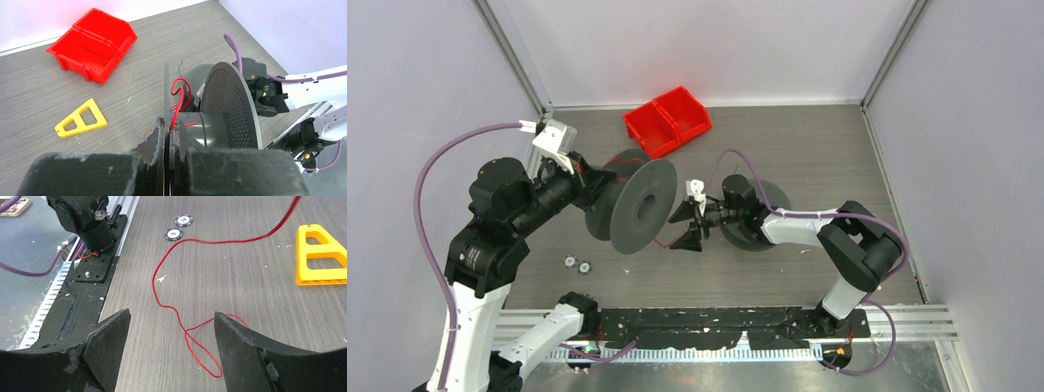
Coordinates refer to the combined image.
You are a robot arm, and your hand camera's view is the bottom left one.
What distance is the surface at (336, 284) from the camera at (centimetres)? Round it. 27cm.
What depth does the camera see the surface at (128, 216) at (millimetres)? 443mm.
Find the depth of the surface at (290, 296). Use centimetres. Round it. 28cm.
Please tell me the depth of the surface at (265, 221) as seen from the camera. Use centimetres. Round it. 37cm.
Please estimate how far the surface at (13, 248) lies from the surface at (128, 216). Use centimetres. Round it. 30cm.
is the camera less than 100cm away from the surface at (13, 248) Yep.
